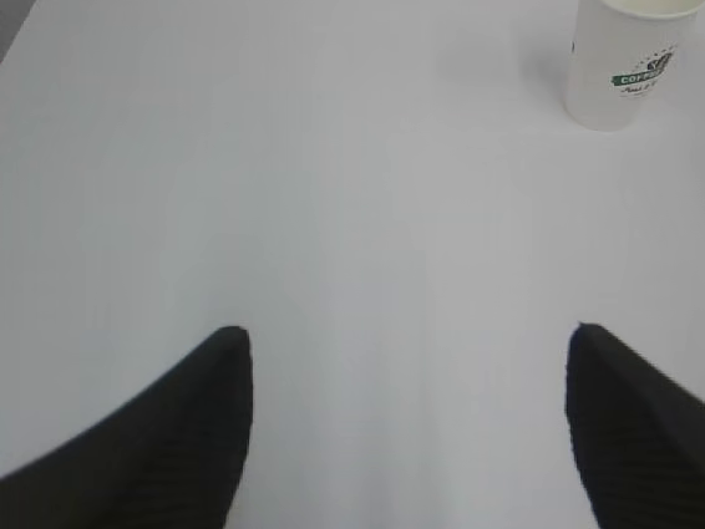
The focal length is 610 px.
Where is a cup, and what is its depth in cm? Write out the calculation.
Pixel: (632, 36)
Endpoints: (575, 32), (681, 44)
Size in pixels = sqrt((681 - 575)^2 + (44 - 32)^2) = 107 px
Actual size: about 7.1 cm
Distance = focal length * actual size / size in pixels = 610 * 7.1 / 107 = 40.5 cm
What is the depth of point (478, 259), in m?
0.412
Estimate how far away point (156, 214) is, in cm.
43.4
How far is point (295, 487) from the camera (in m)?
0.322
